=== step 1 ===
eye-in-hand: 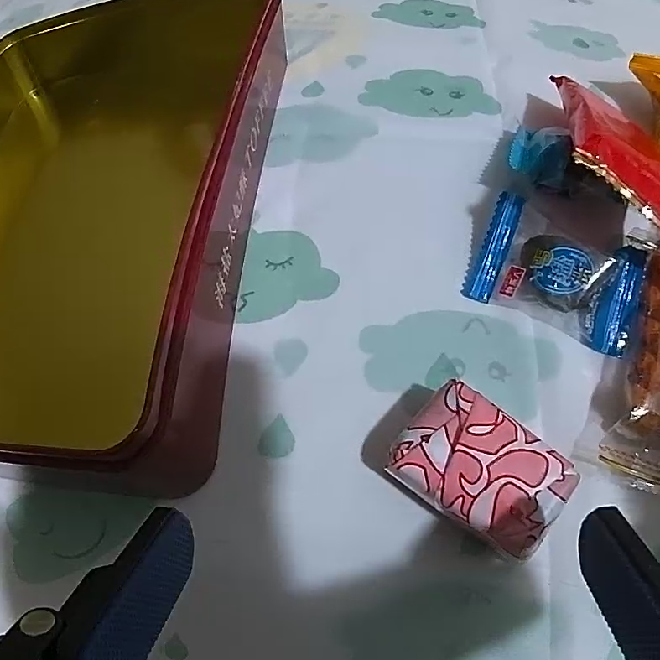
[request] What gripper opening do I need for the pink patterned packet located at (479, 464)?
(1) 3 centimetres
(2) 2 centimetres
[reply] (1)
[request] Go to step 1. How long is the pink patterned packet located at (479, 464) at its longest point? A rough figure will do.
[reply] 5 centimetres
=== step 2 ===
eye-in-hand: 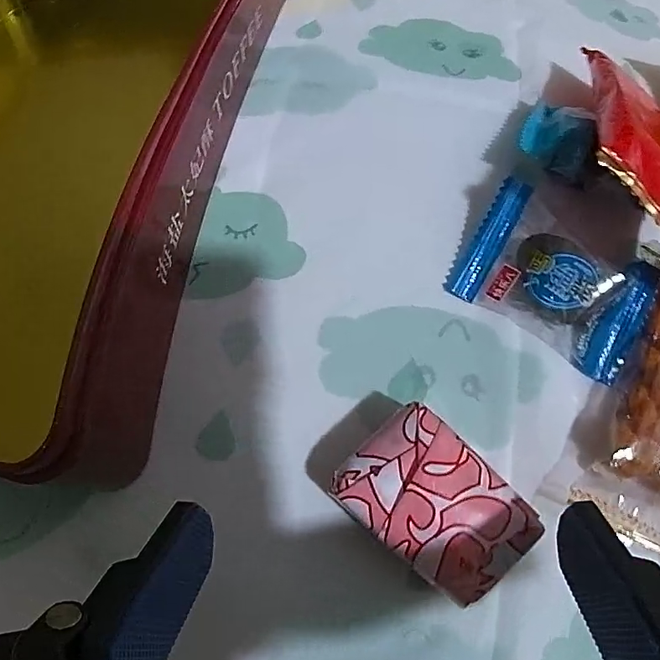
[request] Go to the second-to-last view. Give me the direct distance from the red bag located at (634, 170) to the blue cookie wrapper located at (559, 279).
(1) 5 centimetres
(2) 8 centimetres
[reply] (1)
